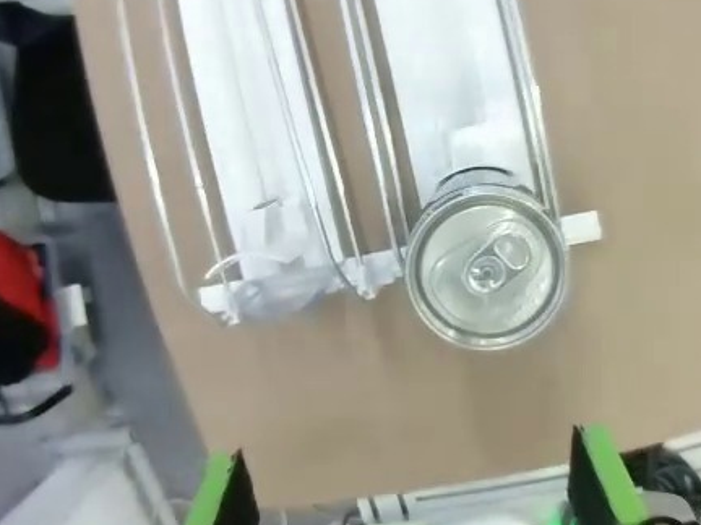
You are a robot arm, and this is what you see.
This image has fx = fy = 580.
Can you see whether the point at <106, 399> or the point at <377, 347> is farther from the camera?
Answer: It would be the point at <106, 399>.
The point at <617, 156> closer than 130 millimeters to the lens? True or false?
Answer: false
For the log: distance between the point at <377, 347> and the point at <351, 25>? Answer in millimeters.
Answer: Roughly 193 millimeters in a straight line.
For the point at <10, 415> and the point at <351, 25>, which is farther from the camera?
Answer: The more distant is the point at <10, 415>.
How far is the point at <633, 345> from me, looking through this camera? Answer in millimeters.
Answer: That's 326 millimeters.
How far away from the viewer does the point at <299, 153> sit? Answer in millimeters.
Answer: It's 334 millimeters away.
